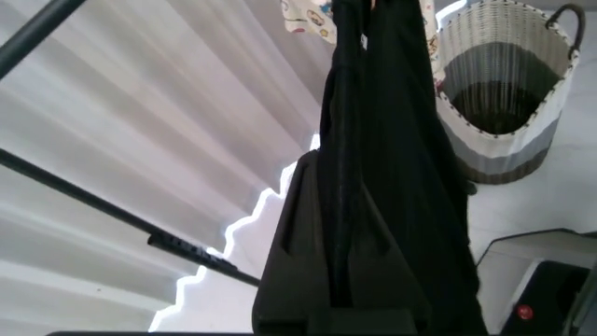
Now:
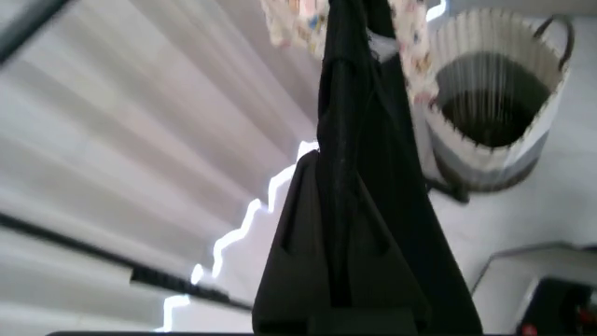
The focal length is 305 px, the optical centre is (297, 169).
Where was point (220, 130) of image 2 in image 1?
[235, 115]
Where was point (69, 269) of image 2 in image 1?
[92, 241]
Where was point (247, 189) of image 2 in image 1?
[260, 175]
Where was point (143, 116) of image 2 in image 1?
[163, 99]
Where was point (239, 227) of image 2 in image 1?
[251, 211]
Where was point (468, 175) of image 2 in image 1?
[475, 161]
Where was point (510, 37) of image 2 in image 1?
[524, 26]
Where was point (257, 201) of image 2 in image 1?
[269, 188]
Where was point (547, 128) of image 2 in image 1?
[555, 116]
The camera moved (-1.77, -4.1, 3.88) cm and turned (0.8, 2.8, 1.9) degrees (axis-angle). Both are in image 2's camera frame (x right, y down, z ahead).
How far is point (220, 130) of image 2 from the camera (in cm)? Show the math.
Same point in image 1: (235, 115)
Lens distortion: small
Without the rotation = (235, 115) rotated by (-0.8, -2.8, -1.9) degrees = (218, 121)
Parallax in y = 121 - 130 = -9 px, too small to triangulate
Depth by eye ~ 128.8 cm
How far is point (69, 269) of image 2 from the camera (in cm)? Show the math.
Same point in image 1: (92, 241)
Lens distortion: small
Without the rotation = (92, 241) rotated by (-0.8, -2.8, -1.9) degrees = (72, 255)
Parallax in y = 255 - 269 = -14 px
Pixels from centre = 255 - 169 = 86 px
Depth = (focal length * move down - pixels from centre * move ahead) / parallax = (305 * (-4.1) - 86 * 3.88) / (-14) = (-1250.5 - 333.68) / (-14) = -1584.18 / (-14) = 113.2 cm
